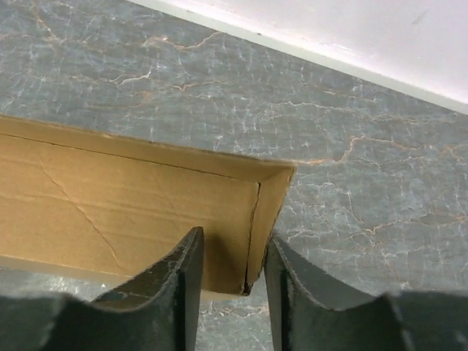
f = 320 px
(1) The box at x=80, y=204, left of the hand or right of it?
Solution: left
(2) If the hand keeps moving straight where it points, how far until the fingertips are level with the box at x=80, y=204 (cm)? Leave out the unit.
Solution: 2.2
